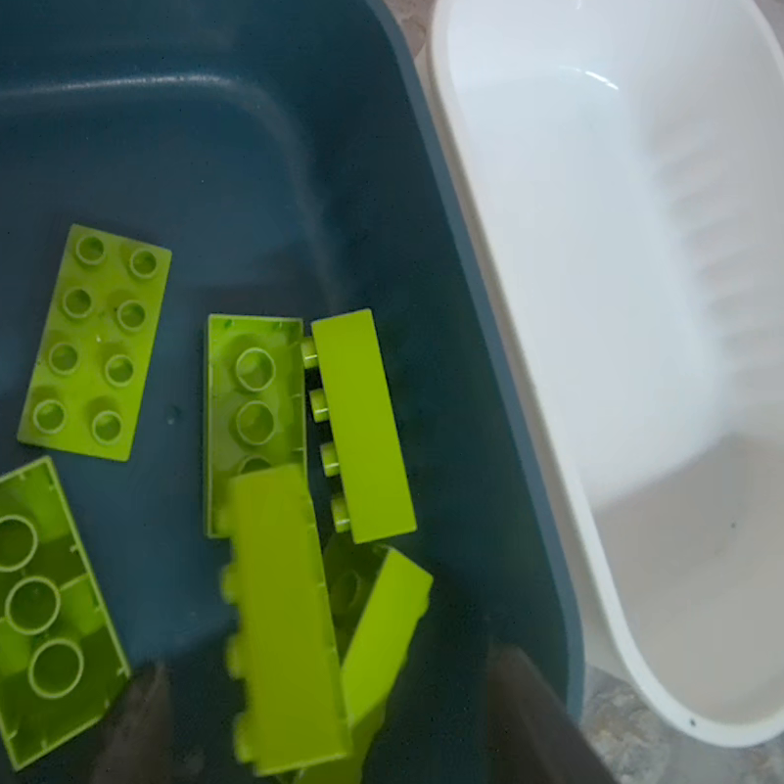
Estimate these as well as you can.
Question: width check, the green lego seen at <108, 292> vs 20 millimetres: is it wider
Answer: yes

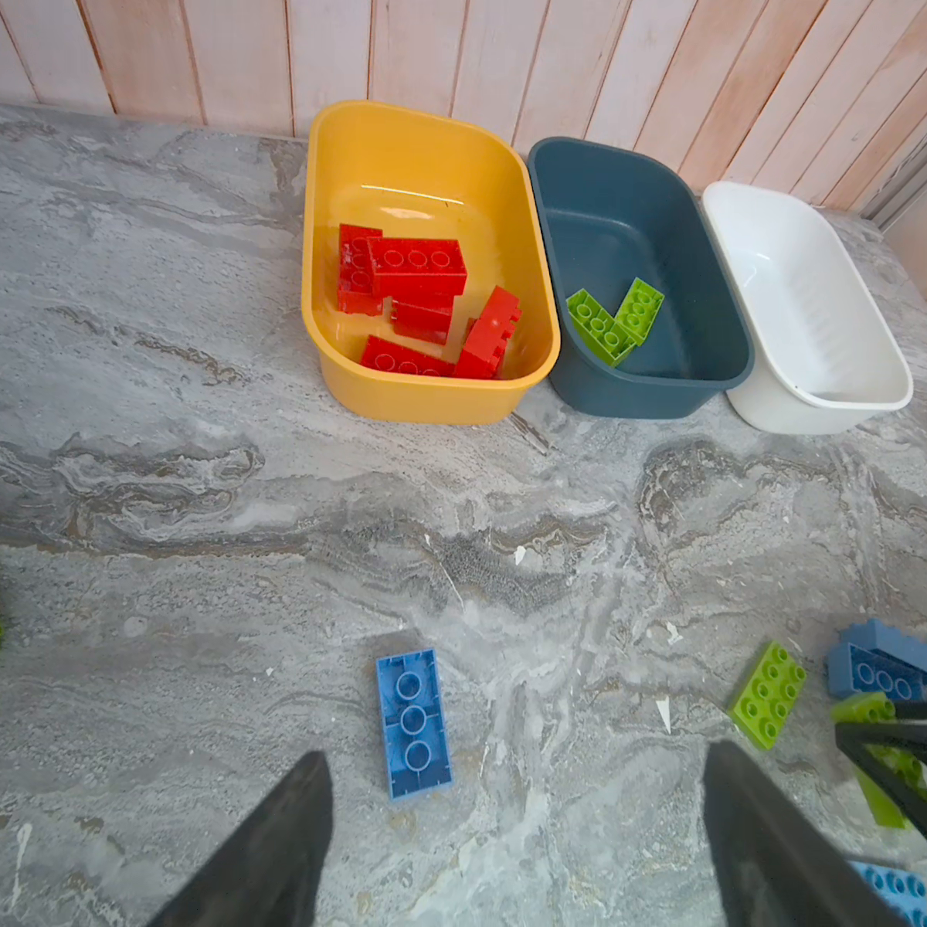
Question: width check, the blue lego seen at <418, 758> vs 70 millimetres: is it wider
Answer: no

